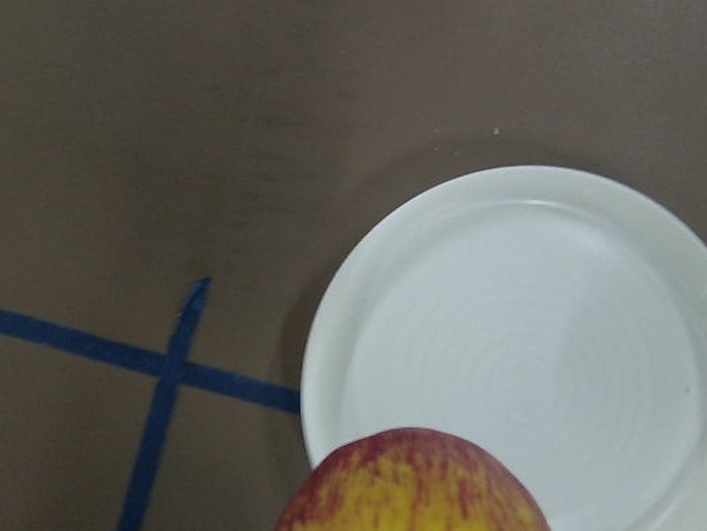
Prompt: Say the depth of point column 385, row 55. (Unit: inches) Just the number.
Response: 10.5

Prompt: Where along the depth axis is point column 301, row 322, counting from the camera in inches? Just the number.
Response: 10.4

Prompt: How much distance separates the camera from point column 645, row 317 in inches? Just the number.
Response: 10.6

